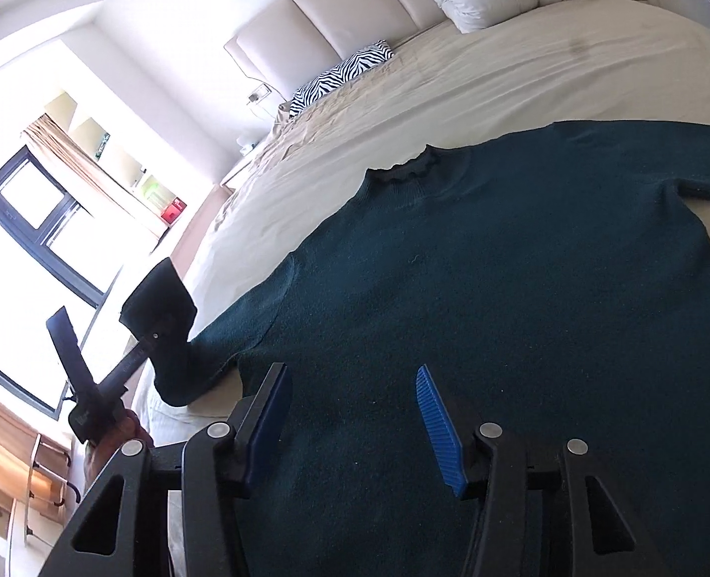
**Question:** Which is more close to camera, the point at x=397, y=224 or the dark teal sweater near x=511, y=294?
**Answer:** the dark teal sweater near x=511, y=294

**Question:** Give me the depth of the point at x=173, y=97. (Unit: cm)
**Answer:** 159.1 centimetres

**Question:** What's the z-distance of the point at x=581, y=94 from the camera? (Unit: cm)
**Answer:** 27.3 centimetres

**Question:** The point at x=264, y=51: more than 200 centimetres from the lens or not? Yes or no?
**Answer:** no

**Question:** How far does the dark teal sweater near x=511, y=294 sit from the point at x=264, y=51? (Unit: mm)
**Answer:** 1815 millimetres

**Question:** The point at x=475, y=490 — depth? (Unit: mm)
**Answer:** 62 millimetres

